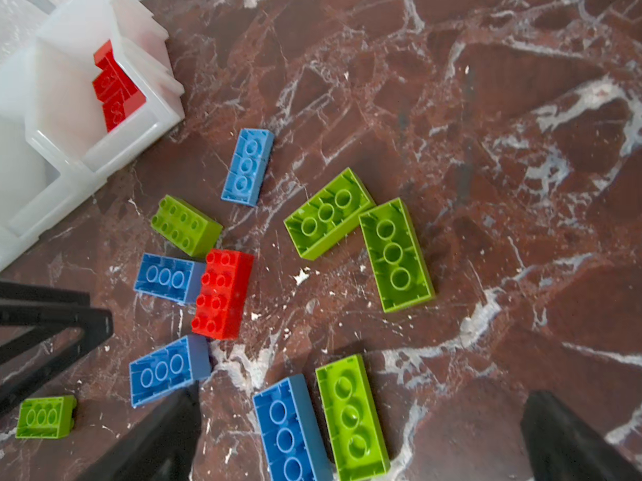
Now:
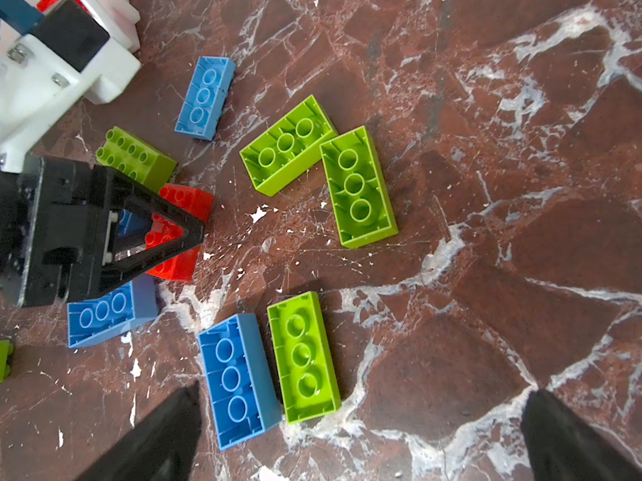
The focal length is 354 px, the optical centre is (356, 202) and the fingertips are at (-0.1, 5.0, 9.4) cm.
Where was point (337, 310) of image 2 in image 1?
[381, 371]
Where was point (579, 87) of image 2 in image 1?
[602, 156]
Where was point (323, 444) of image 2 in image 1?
out of view
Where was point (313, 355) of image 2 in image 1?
[361, 416]
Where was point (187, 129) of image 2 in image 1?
[233, 197]
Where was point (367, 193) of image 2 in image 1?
[405, 261]
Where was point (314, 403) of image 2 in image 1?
[364, 463]
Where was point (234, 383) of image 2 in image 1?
[288, 444]
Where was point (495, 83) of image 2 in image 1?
[520, 152]
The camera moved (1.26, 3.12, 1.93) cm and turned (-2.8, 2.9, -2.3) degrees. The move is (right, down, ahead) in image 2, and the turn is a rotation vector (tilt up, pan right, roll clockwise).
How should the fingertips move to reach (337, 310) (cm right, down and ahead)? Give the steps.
Same point in image 1: (381, 371)
Lens distortion: small, but non-square pixels can throw off triangulation
Depth by eye ≈ 22.2 cm
Right of the camera ≈ -1.2 cm
Down from the camera ≈ 6.3 cm
From the fingertips = (right, down, depth) − fingertips = (-1.2, 6.3, 22.2) − (-0.1, 5.0, 9.4) = (-1.1, 1.3, 12.8) cm
Between the fingers? no
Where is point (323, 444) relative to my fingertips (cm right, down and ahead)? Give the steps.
Same point in image 1: out of view, so can't triangulate
Depth by eye ≈ 20.7 cm
Right of the camera ≈ -1.9 cm
Down from the camera ≈ 13.2 cm
From the fingertips = (right, down, depth) − fingertips = (-1.9, 13.2, 20.7) − (-0.1, 5.0, 9.4) = (-1.8, 8.2, 11.3) cm
Between the fingers? no
